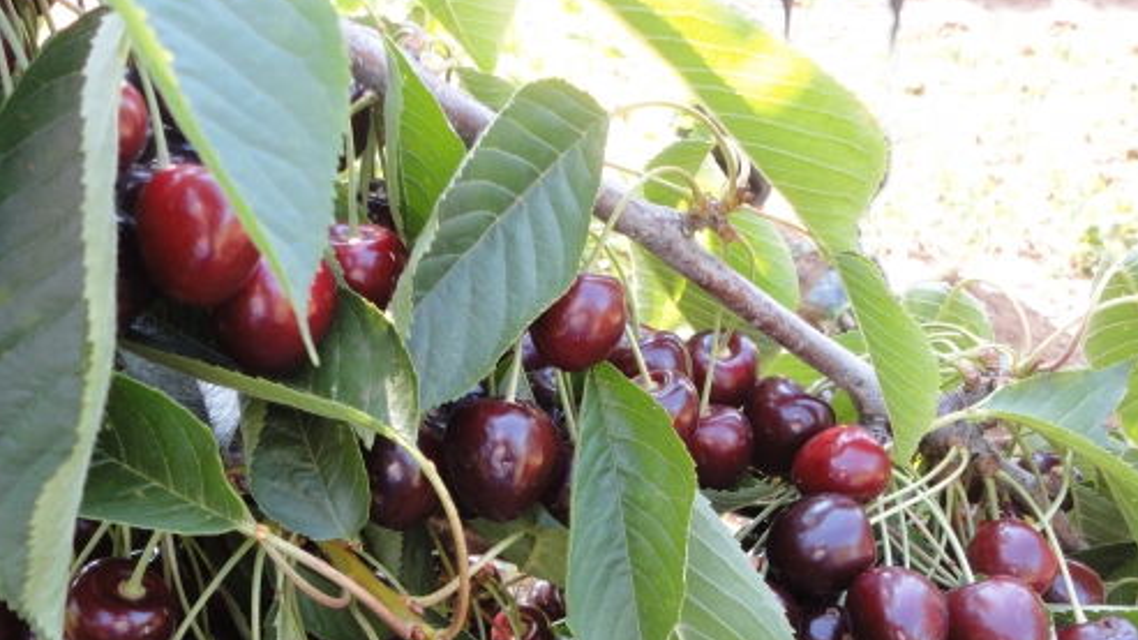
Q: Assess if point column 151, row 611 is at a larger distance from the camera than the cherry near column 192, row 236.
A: yes
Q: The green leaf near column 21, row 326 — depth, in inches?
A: 9 inches
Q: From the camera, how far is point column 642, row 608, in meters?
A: 0.35 meters
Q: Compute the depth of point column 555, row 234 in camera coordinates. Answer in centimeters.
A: 34 centimeters
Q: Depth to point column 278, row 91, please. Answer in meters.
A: 0.21 meters
